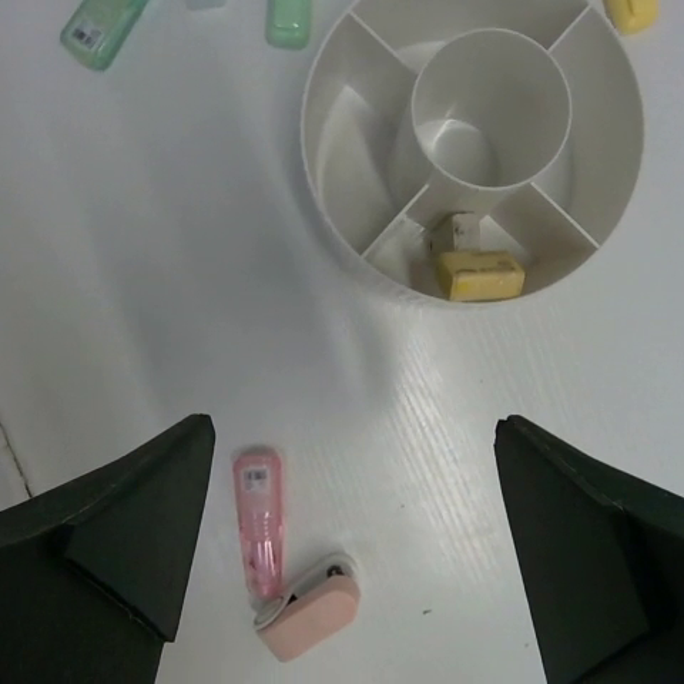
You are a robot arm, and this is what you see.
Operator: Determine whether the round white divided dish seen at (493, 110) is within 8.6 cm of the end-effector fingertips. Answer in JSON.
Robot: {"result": false}
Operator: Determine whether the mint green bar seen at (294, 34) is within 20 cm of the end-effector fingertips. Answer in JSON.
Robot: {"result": false}
